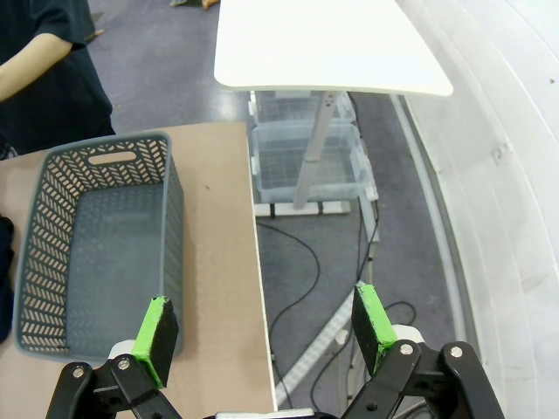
### How far from the camera would you say point (x=139, y=161) is in m?
0.45

### As seen in the photo, which lies farther from the camera: point (x=334, y=406) or point (x=311, y=195)?
point (x=311, y=195)

### Relative to the camera, is point (x=255, y=390) nearer than point (x=278, y=305)? (Y/N)
Y

### Quick one: depth of point (x=447, y=134) in m?
1.39

### Please determine how far apart point (x=139, y=161) and point (x=465, y=203) are. Answer in m.
1.38

